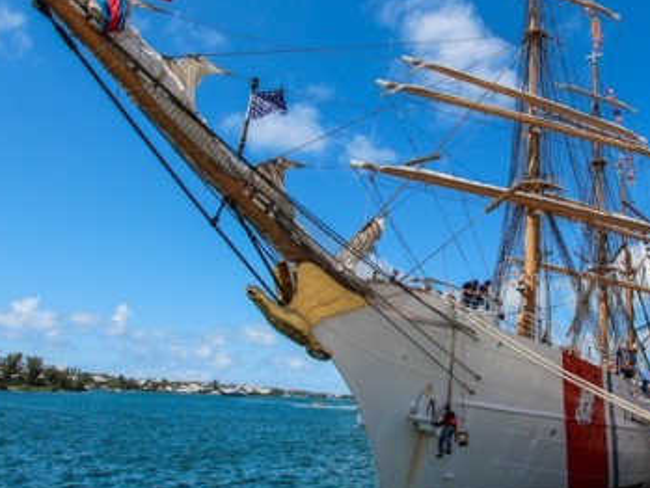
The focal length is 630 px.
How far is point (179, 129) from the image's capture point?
9.95m

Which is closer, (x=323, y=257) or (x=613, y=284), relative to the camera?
(x=323, y=257)

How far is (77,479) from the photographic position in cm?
2210

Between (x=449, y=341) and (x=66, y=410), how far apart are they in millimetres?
69689

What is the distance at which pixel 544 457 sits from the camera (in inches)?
576

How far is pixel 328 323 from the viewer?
12407mm

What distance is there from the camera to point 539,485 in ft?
47.7

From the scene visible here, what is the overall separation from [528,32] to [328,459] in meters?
22.9

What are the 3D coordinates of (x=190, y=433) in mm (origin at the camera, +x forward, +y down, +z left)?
(49703, 13907, 9596)

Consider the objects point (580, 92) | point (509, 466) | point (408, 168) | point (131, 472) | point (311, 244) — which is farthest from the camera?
point (580, 92)

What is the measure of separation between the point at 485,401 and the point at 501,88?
1107 cm

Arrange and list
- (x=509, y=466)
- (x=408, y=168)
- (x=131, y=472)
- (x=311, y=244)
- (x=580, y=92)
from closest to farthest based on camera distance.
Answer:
(x=311, y=244), (x=509, y=466), (x=408, y=168), (x=131, y=472), (x=580, y=92)

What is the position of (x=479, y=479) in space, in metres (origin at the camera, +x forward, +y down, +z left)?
(13.30, 4.98, -3.31)

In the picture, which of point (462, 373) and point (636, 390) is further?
point (636, 390)

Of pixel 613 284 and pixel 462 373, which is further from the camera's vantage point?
pixel 613 284

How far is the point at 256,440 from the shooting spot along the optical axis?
44743mm

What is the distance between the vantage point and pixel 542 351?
14.4 meters

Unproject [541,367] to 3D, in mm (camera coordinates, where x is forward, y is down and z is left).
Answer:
(14241, 2898, -5055)

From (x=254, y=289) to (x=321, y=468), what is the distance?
18264 mm

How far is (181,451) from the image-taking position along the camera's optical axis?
34.3 m

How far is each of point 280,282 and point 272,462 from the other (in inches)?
790

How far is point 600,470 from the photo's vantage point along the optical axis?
17.0m

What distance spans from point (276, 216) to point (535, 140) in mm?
13258
